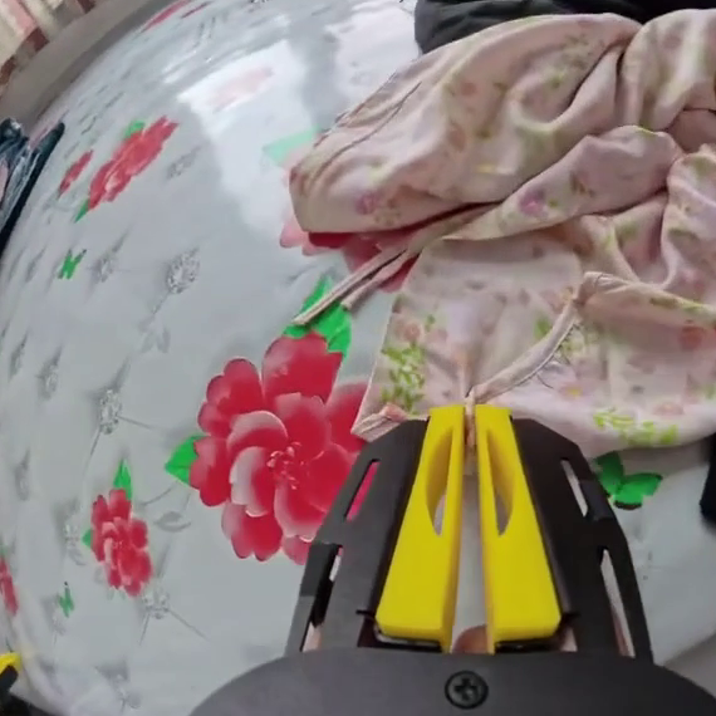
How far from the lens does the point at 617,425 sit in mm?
85

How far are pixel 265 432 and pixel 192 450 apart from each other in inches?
1.45

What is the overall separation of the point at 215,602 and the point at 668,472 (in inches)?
6.91

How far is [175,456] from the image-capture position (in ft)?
0.463

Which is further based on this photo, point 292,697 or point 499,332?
point 499,332

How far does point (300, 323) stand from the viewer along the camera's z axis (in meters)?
0.141

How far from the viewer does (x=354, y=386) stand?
12.5 centimetres

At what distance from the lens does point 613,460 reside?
0.089 m

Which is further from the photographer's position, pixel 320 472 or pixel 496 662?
pixel 320 472

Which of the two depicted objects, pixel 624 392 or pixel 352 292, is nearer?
pixel 624 392

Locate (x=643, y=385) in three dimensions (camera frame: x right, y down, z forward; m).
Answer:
(0.093, 0.006, 0.090)

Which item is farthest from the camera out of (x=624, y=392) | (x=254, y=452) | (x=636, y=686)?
(x=254, y=452)

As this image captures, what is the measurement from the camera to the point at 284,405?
13.2 cm

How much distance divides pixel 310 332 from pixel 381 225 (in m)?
0.052

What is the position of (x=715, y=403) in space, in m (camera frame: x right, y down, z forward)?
(0.116, 0.010, 0.075)

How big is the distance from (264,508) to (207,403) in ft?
0.162

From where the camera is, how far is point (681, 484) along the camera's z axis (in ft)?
0.253

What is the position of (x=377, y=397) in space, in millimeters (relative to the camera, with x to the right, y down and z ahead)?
(6, 13, 118)

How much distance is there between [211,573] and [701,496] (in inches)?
7.27

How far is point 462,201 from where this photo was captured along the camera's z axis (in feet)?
0.447

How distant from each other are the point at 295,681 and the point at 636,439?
0.355ft

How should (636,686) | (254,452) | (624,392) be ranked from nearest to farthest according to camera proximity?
(636,686) → (624,392) → (254,452)

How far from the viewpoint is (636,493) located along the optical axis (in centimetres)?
8.2
